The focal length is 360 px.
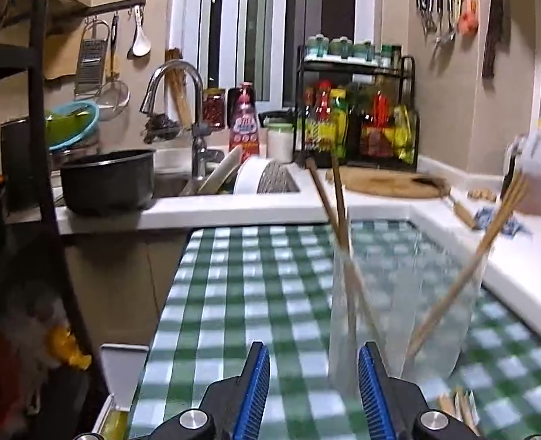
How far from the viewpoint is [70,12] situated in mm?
1051

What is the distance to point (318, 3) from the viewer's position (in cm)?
122.1

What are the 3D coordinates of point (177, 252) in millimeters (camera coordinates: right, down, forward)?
(-206, 69, 776)

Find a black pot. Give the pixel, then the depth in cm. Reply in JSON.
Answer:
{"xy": [106, 181], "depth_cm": 64.9}

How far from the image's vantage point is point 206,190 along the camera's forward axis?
96.4 centimetres

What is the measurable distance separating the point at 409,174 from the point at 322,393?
2.712ft

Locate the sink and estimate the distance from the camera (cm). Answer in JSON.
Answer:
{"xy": [173, 179], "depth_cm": 110.5}

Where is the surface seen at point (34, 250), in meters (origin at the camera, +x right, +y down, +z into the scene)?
(-0.538, 0.051, 0.687)

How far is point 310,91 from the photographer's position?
1154 mm

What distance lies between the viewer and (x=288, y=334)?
0.419m

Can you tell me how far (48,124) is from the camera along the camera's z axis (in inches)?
36.87

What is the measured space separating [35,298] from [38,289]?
0.029 metres

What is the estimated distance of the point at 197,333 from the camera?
424 millimetres

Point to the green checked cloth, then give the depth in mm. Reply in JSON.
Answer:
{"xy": [255, 278], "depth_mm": 559}

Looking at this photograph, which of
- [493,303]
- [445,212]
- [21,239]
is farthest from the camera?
[445,212]

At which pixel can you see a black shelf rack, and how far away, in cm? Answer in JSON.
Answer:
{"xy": [38, 126], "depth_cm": 62.2}

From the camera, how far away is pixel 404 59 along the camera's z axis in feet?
3.735

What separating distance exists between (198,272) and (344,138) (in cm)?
78.3

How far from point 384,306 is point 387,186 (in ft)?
2.083

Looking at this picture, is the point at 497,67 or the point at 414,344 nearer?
the point at 414,344

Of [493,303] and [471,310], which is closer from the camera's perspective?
[471,310]
